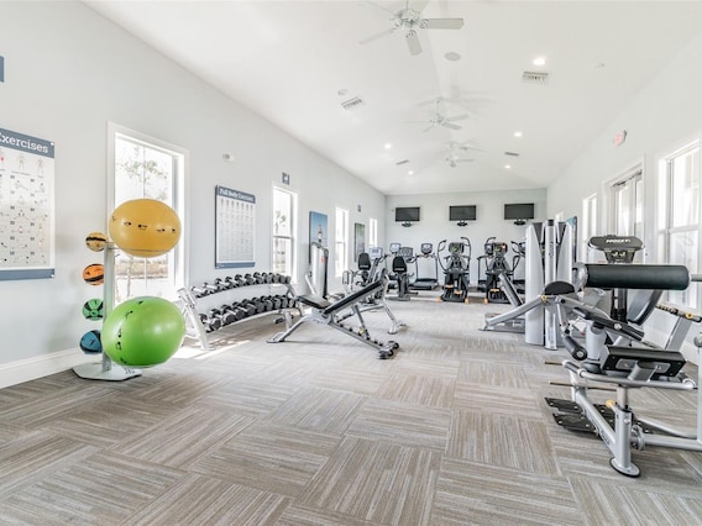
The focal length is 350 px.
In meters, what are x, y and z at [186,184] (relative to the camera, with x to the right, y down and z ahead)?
(-2.09, -1.00, 4.57)

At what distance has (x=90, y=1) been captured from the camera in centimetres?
336

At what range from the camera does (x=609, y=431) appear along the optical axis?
1881 mm

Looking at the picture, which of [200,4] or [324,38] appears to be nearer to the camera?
[200,4]

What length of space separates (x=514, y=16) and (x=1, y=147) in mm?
4888

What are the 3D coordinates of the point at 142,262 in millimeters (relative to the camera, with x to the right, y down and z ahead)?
(-2471, -7, 4289)

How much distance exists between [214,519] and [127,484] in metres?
0.54

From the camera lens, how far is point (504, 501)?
1556 millimetres

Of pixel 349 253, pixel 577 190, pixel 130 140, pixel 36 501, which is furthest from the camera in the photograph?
pixel 349 253

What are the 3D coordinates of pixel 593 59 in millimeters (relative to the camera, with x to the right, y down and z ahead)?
(2927, -2446, 4183)

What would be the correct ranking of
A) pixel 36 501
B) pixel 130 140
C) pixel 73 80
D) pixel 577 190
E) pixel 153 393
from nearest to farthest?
pixel 36 501 → pixel 153 393 → pixel 73 80 → pixel 130 140 → pixel 577 190

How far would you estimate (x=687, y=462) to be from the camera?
1844 mm

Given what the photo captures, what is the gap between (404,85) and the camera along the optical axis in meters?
5.64

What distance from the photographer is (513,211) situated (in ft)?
38.5

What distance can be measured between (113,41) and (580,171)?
331 inches

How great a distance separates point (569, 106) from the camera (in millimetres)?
5527

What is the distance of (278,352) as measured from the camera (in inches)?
156

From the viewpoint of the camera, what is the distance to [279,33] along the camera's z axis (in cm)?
404

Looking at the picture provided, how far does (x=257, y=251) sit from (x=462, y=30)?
433 centimetres

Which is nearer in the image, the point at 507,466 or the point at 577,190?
the point at 507,466

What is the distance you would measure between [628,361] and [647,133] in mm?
4302

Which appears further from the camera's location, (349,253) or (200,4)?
(349,253)

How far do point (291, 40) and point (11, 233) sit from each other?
11.0ft
